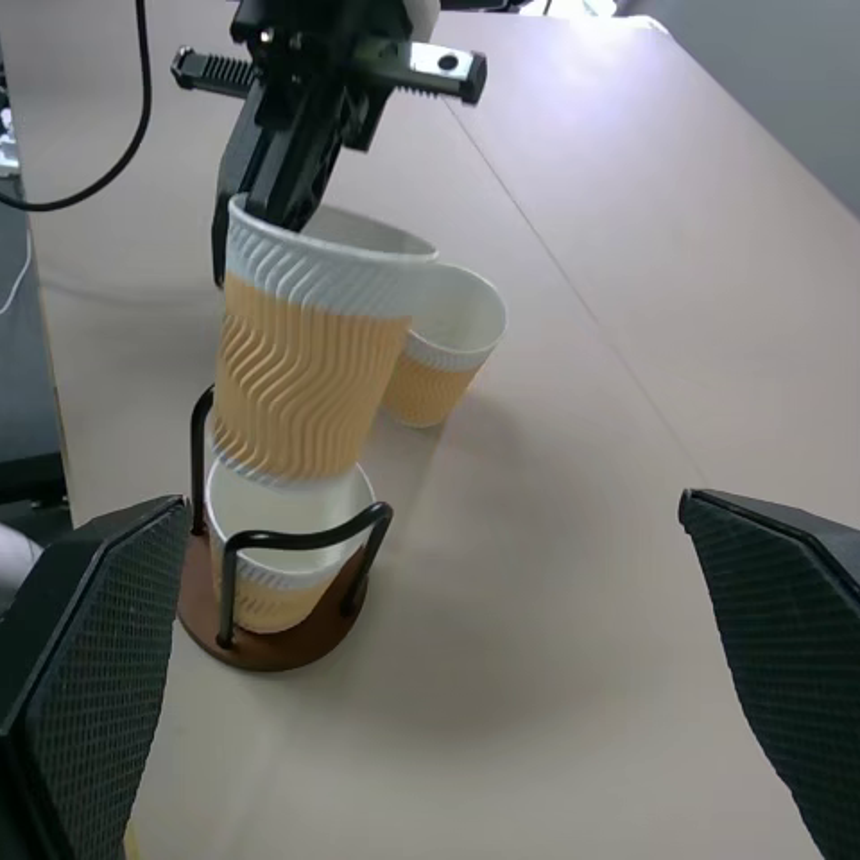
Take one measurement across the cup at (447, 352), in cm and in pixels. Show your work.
Actual size ~ 9.9 cm
Endpoints: (422, 428), (474, 273)
Apparent size = sqrt((474 - 422)**2 + (428 - 273)**2) = 163 px
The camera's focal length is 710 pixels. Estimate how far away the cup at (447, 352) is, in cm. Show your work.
Distance from the camera = focal length * actual size / apparent size = 710 * 9.9 / 163 = 43.1 cm
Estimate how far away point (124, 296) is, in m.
0.459
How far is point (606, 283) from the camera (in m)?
0.561
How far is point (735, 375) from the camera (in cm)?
53.3
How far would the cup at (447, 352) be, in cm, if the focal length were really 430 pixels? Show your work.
Distance from the camera = focal length * actual size / apparent size = 430 * 9.9 / 163 = 26.1 cm
